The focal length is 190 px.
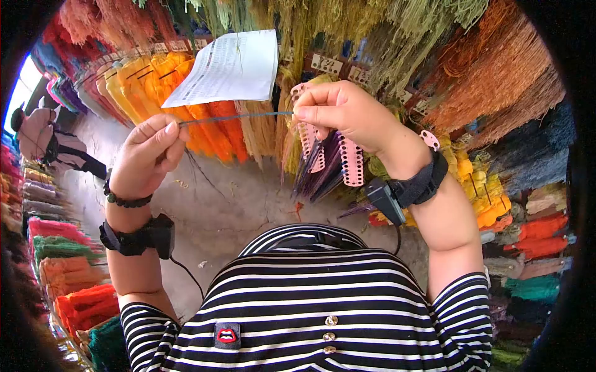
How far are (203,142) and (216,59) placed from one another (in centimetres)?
47.3

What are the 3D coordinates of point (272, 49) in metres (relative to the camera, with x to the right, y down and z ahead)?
(-0.049, -0.349, 0.389)

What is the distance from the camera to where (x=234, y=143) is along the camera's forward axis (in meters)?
0.824

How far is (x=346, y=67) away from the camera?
398mm

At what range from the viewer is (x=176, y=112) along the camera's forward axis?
0.580 m

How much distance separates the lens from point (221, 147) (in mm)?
811

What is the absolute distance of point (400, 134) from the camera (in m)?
0.176

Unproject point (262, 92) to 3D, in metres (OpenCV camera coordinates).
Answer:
(-0.052, -0.172, 0.310)

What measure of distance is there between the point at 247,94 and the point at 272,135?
0.449 meters

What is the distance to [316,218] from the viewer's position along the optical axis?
4.591 ft

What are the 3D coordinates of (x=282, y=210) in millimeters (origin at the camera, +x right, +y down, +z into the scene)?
(-68, 162, 1381)

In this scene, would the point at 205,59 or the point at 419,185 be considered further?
the point at 205,59

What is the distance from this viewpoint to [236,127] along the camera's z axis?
0.712 metres

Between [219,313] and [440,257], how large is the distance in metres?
0.316

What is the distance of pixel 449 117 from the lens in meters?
0.304

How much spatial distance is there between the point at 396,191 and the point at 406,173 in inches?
1.09

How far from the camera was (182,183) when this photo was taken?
1.435 meters

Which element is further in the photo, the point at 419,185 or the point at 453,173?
the point at 453,173

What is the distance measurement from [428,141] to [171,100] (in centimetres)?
57.4

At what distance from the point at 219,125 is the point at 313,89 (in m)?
0.579
